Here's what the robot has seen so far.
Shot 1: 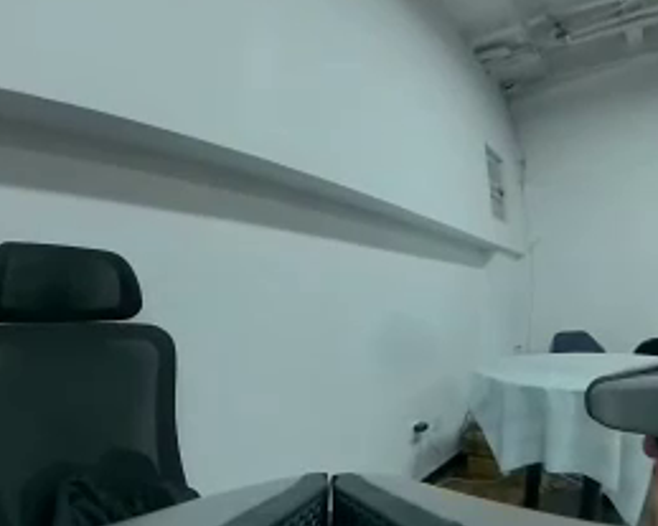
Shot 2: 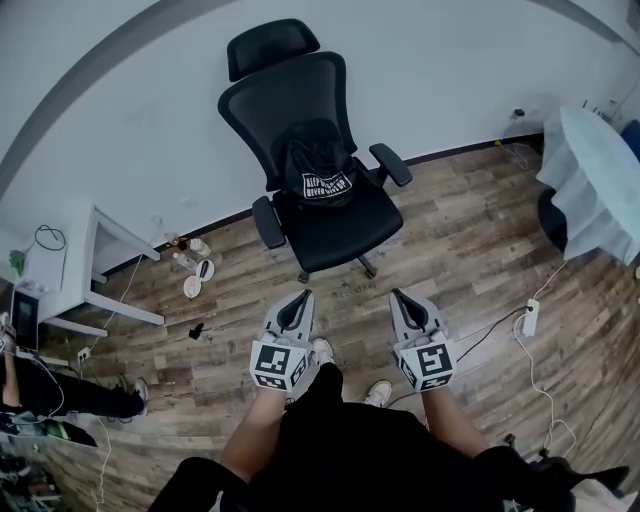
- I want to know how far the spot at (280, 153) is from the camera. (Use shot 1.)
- 110 cm
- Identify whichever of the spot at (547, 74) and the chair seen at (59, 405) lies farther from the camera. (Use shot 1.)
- the spot at (547, 74)
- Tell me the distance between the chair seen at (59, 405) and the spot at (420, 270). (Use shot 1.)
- 166 cm
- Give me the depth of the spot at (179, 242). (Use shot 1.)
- 99 cm
